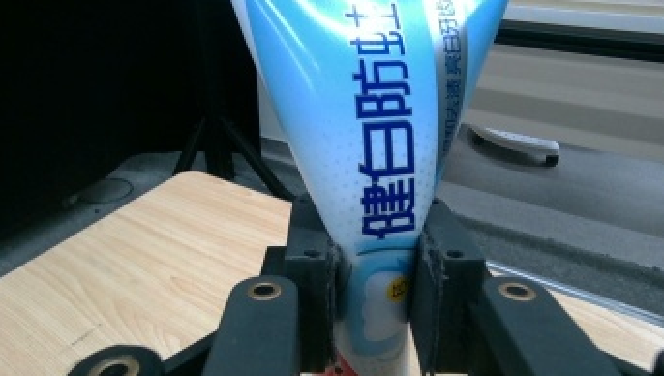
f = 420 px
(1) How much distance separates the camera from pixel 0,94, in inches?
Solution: The camera is 46.6 in from pixel 0,94.
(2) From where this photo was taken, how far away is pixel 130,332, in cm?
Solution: Approximately 38.7 cm.
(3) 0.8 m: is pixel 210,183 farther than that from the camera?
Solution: No.
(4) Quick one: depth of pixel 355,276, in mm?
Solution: It's 86 mm away.
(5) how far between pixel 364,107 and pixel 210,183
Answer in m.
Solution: Around 0.567 m.
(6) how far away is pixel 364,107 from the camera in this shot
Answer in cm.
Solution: I'd say 7.7 cm.
